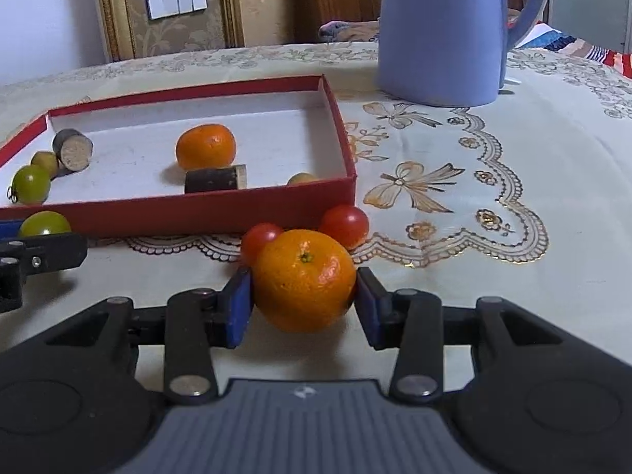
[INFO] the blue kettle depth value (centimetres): 36.1
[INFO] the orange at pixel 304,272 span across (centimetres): 3.5
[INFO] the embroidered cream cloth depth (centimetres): 23.2
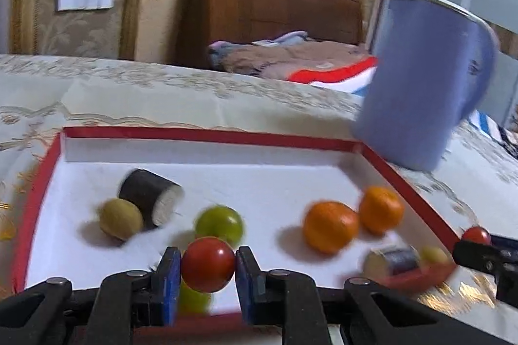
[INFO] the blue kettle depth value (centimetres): 38.7
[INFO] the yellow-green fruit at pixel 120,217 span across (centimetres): 3.2
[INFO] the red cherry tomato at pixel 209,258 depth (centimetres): 13.7
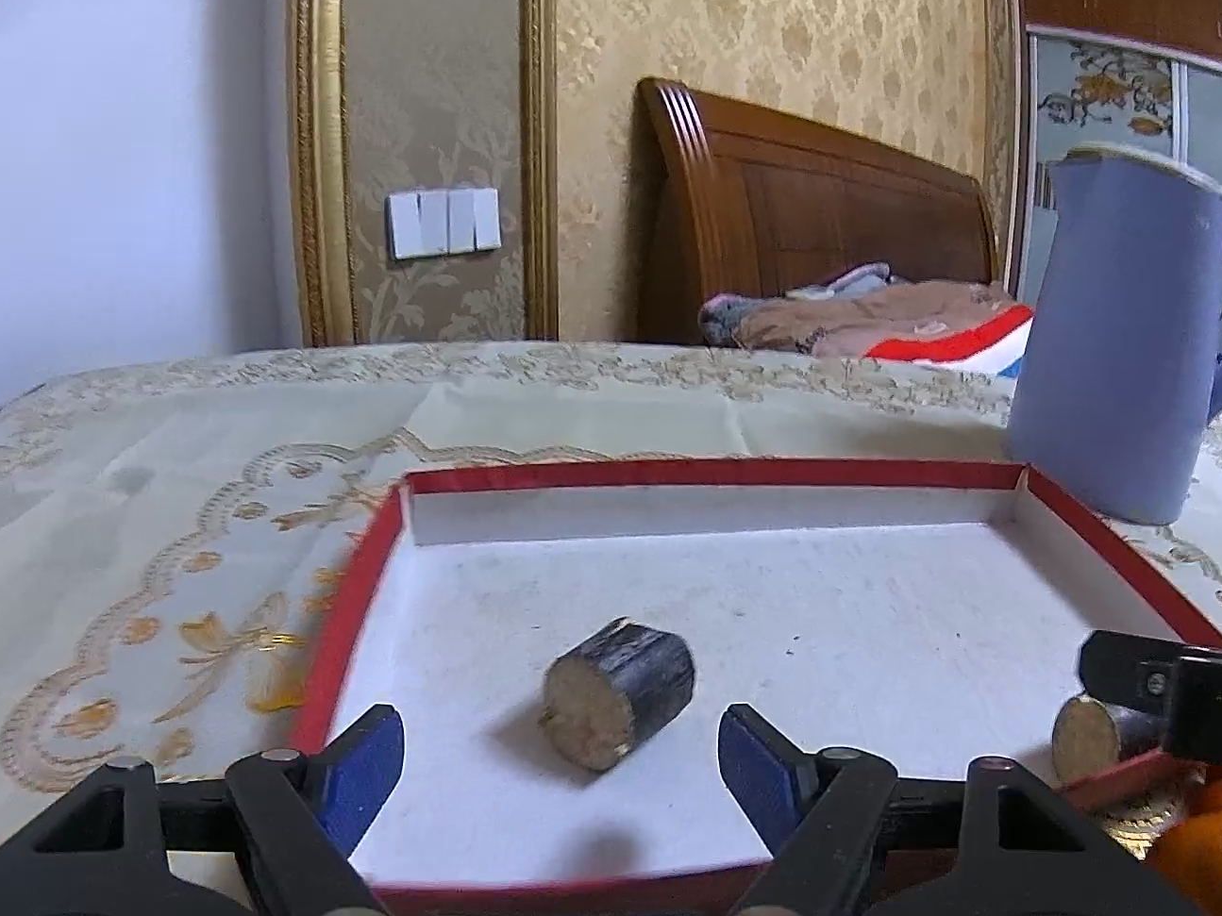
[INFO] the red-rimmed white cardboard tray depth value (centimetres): 26.3
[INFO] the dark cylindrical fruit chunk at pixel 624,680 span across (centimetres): 3.3
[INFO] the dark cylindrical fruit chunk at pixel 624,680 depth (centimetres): 18.7
